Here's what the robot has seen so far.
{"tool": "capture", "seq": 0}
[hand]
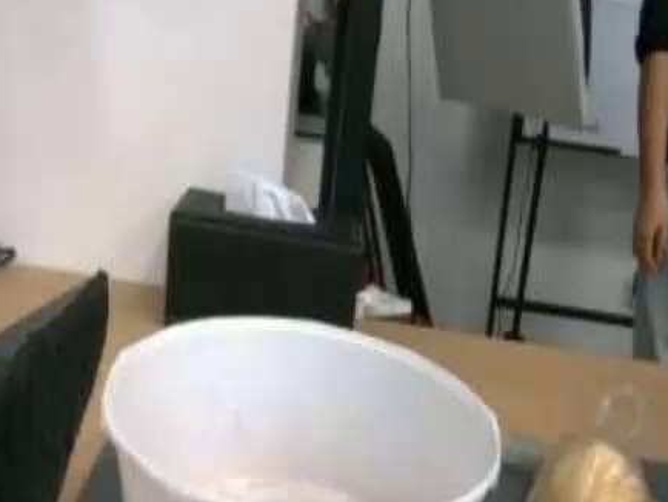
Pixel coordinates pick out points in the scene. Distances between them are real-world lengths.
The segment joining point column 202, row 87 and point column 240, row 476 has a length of 45 cm.
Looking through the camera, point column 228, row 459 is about 51 cm away.
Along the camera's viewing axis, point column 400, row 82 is 304 cm out.
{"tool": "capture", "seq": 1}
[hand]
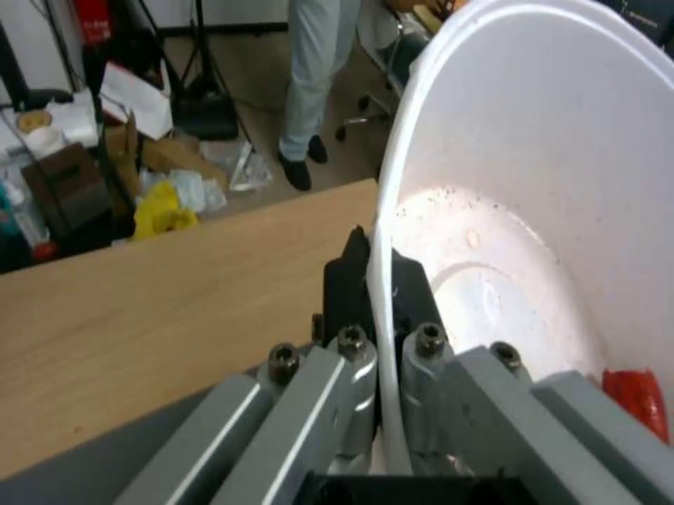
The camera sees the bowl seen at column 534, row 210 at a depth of 22 cm.
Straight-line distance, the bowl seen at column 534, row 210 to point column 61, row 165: 101 cm.
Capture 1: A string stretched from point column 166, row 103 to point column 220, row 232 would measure 124 cm.
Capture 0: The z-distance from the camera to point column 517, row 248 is 308 cm.
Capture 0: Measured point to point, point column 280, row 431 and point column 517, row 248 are 268 cm apart.
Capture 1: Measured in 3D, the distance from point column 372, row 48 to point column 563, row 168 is 187 cm.
